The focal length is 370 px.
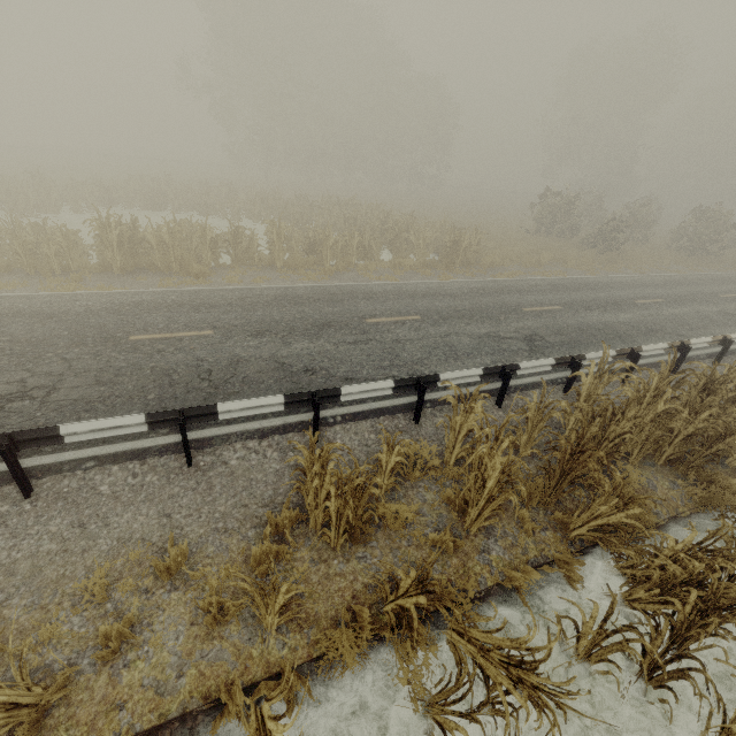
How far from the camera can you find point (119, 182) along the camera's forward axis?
24203 millimetres

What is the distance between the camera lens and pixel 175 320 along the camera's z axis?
9.44 metres

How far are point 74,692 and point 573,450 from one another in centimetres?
614

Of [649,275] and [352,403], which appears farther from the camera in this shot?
[649,275]

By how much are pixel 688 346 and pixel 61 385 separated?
568 inches

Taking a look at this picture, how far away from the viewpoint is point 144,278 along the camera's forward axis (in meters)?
12.4

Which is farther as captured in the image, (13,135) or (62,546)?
(13,135)

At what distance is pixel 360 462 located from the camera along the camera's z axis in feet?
20.3

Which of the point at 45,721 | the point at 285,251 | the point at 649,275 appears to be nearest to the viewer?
the point at 45,721

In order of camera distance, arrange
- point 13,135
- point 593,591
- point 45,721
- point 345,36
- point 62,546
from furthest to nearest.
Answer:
point 13,135 → point 345,36 → point 593,591 → point 62,546 → point 45,721

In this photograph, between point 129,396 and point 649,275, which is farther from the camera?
point 649,275

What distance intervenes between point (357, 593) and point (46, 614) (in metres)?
3.30

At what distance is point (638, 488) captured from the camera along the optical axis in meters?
6.34

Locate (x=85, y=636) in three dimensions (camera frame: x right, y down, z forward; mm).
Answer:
(-2872, 2732, 3744)

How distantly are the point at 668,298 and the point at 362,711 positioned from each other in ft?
61.5

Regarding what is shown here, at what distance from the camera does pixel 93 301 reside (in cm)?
1005

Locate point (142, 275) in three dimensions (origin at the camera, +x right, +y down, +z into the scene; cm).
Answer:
(-786, -322, 1280)

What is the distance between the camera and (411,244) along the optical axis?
793 inches

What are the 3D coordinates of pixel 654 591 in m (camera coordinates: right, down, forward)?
(3.42, 2.67, 4.39)
